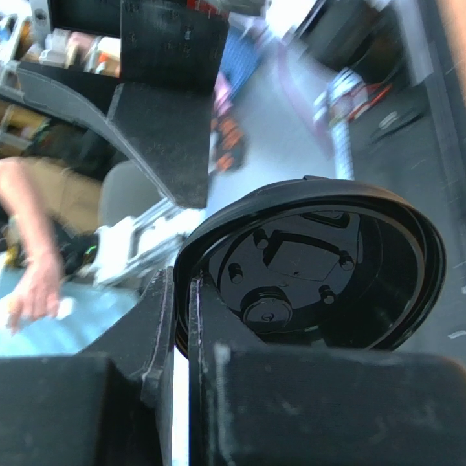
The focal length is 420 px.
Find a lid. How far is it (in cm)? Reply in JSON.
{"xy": [318, 253], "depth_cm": 15.4}
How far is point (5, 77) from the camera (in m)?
4.156
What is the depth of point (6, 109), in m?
4.429
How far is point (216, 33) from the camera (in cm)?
19.5
